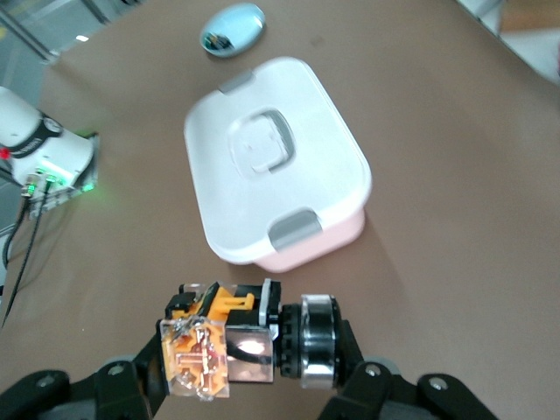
Query: Between point (140, 283) and point (145, 286), what's the distance? In cm, please.
Result: Roughly 1.6 cm
Query: Between point (41, 240) and point (109, 246), what's the distance? In cm, please.
Result: Roughly 23.5 cm
Query: Between point (484, 229) and point (178, 367), what's the distance? In cm, please.
Result: Roughly 49.7 cm
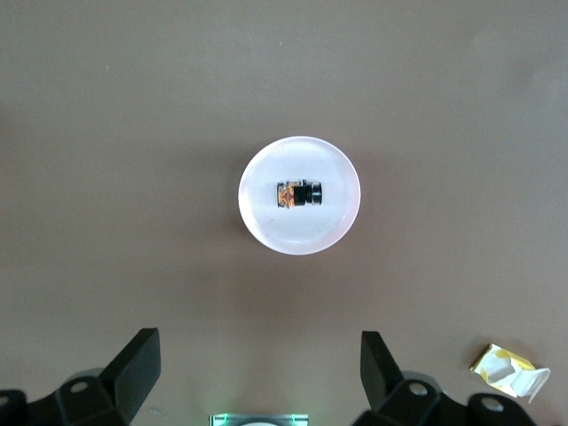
Query: Between point (284, 331) and point (31, 140), what's the distance? In cm, please.
Result: Roughly 50.0 cm
Query: Between point (211, 98) and point (348, 411), what's the distance? In cm, please.
Result: Roughly 63.2 cm
Query: Between point (140, 390) and point (509, 244), what's the distance? In cm, please.
Result: Roughly 62.5 cm
